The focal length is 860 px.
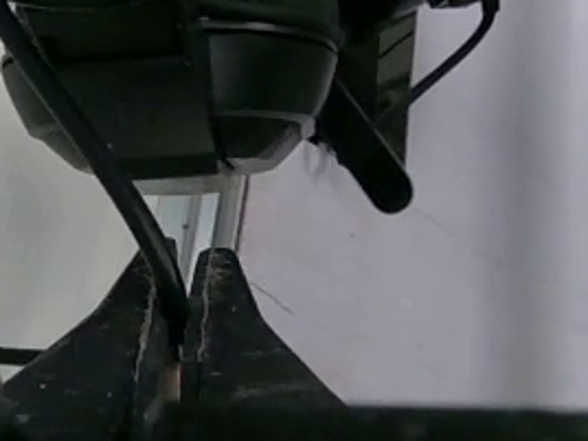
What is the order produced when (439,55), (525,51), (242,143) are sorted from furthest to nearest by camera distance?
(525,51), (439,55), (242,143)

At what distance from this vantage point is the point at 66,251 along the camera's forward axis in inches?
14.06

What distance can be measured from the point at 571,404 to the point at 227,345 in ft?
1.787

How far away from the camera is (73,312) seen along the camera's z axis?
35.3 cm

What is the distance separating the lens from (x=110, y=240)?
1.223ft

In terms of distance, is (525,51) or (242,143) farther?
(525,51)

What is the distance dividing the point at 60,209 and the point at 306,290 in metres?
0.141

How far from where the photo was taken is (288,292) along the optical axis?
436mm

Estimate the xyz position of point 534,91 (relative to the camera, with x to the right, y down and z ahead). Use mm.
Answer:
(182, -99, 666)

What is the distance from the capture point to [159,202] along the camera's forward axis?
39.9 cm

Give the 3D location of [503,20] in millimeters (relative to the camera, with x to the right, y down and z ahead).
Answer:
(158, -152, 660)

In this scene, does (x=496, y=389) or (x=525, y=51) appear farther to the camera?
(x=525, y=51)

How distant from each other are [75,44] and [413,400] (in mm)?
371

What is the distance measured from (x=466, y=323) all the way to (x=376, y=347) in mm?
88

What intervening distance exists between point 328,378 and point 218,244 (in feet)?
0.294

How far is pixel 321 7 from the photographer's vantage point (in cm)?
17.1

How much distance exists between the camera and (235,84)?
0.543 feet

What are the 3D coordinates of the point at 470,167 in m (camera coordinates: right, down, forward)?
(0.116, -0.036, 0.584)

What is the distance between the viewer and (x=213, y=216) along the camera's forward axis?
1.371ft

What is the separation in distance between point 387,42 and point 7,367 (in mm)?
320

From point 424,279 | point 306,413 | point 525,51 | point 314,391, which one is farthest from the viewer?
point 525,51

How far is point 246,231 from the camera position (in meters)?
0.426
